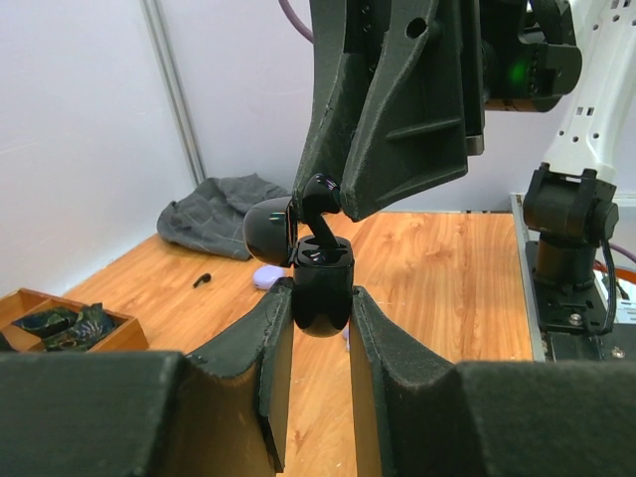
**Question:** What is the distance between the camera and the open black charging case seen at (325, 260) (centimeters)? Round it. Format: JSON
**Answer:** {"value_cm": 13}

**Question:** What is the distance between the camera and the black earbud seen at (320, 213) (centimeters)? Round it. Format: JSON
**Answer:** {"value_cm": 14}

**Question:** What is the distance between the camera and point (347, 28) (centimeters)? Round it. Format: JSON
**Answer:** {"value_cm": 17}

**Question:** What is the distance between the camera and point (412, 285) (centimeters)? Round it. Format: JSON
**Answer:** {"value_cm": 54}

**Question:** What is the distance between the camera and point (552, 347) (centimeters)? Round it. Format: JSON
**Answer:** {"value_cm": 41}

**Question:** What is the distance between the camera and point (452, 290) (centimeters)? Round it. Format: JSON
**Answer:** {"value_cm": 52}

